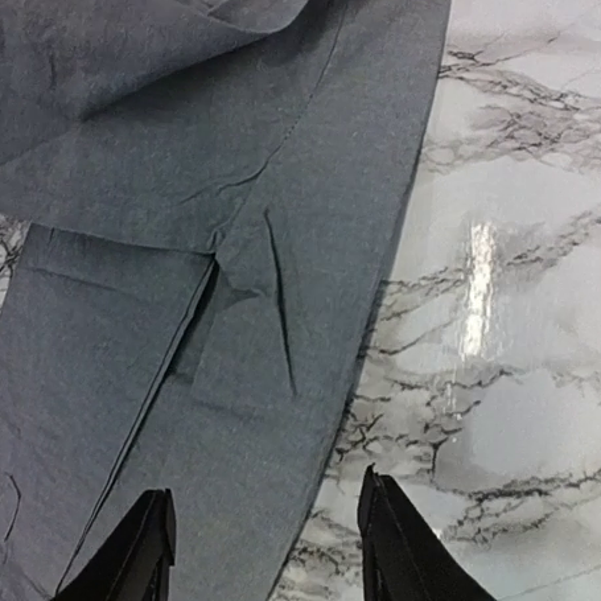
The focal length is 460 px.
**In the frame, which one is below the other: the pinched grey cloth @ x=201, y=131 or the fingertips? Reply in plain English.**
The fingertips appear below the pinched grey cloth @ x=201, y=131 in the frame.

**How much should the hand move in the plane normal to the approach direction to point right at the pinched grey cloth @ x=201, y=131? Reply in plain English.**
Aligning the claw with the pinched grey cloth @ x=201, y=131 in the gripper's own frame takes 2.8 cm to the left and 5.5 cm up.

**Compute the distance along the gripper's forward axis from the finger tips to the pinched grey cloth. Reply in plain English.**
The along-axis distance from the fingertips to the pinched grey cloth works out to 19.8 cm.

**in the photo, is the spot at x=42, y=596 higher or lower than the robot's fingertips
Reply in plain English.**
In the photo, the spot at x=42, y=596 appears lower than the robot's fingertips.

